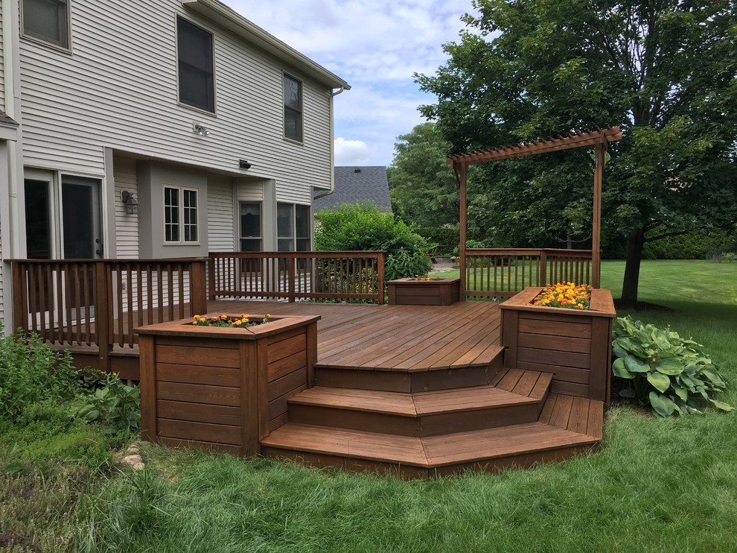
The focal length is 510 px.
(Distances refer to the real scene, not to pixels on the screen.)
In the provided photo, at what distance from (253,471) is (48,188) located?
180 inches

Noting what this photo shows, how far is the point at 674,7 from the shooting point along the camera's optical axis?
7.89m

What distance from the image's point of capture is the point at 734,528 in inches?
87.6

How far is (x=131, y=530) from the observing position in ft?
6.84

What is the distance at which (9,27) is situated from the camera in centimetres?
480

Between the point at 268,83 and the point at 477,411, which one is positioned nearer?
the point at 477,411

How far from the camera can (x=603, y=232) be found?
8.11 m

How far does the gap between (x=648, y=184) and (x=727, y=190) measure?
1.25 m

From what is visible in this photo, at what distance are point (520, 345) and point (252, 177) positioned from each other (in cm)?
686

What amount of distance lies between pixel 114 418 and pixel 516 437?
2571mm

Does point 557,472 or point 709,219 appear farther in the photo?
point 709,219

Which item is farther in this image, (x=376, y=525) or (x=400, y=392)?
(x=400, y=392)

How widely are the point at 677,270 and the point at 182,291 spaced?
1670 centimetres

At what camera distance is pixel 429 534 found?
7.19 ft

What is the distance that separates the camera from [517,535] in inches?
85.6

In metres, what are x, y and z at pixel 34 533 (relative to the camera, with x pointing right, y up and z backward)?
(-1.33, -1.02, -2.04)

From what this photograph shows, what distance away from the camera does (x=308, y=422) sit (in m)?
3.28

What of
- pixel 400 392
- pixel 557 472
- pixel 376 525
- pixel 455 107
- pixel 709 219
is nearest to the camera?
pixel 376 525

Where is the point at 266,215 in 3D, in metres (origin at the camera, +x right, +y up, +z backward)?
(-1.98, 1.20, -10.03)

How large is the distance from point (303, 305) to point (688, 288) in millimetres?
10136

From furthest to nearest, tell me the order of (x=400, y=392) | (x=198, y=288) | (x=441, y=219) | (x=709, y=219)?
1. (x=441, y=219)
2. (x=709, y=219)
3. (x=198, y=288)
4. (x=400, y=392)

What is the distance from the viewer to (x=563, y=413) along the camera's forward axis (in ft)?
11.5

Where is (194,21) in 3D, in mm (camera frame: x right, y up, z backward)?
(-2684, 3937, -7934)
